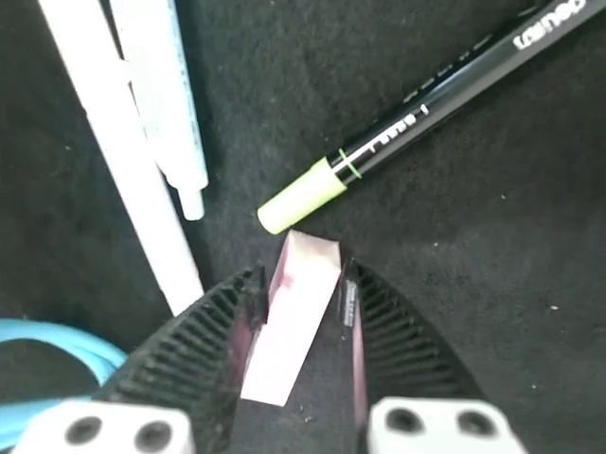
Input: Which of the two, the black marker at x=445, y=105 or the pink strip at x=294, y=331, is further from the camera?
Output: The pink strip.
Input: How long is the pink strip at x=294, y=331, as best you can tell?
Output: 61 millimeters.
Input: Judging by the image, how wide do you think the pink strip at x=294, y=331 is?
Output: 17 millimeters.
